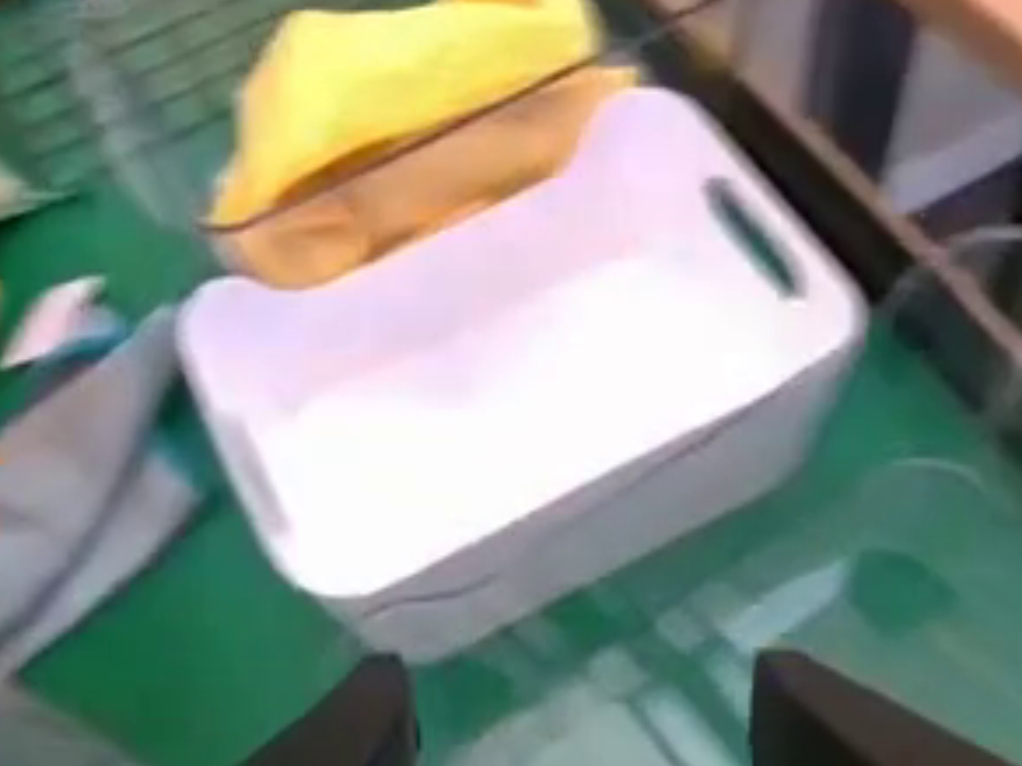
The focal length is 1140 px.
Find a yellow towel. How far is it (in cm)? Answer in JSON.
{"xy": [369, 78], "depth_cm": 40.8}
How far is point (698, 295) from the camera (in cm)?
44.7
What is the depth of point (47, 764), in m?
0.300
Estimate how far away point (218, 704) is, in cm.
41.2
